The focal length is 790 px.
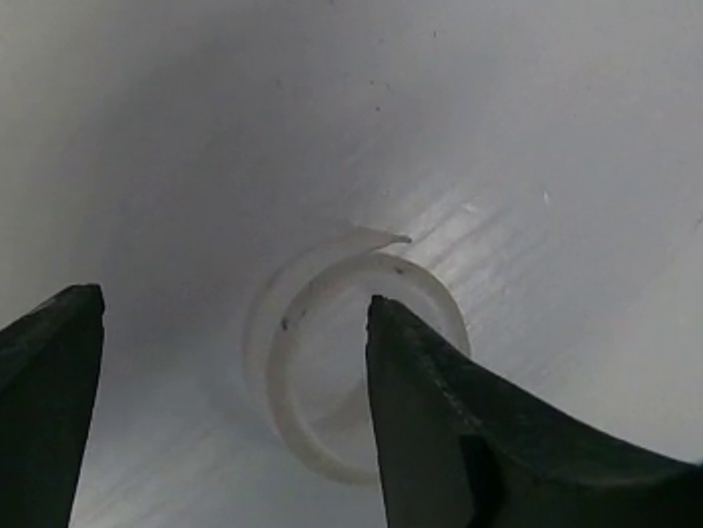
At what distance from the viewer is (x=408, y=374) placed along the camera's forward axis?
0.356 feet

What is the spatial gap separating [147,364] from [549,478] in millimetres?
125

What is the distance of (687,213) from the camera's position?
0.223 metres

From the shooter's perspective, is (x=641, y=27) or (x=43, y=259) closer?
(x=43, y=259)

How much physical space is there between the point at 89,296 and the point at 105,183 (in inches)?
1.26

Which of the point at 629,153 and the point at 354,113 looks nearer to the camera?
the point at 354,113

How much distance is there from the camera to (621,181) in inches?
8.40

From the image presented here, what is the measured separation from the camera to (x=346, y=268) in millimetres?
186

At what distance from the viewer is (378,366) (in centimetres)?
13.5

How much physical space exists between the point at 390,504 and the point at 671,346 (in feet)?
0.434

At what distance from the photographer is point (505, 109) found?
7.75 inches

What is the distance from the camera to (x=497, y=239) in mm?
201

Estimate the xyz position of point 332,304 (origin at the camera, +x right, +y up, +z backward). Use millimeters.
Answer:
(-5, -9, -186)

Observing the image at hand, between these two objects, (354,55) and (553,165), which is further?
(553,165)

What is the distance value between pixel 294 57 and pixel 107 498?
0.107 meters

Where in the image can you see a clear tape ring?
[326, 360]

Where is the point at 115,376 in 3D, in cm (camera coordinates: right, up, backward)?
(-5.2, -2.5, -17.0)

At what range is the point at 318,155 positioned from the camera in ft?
0.591
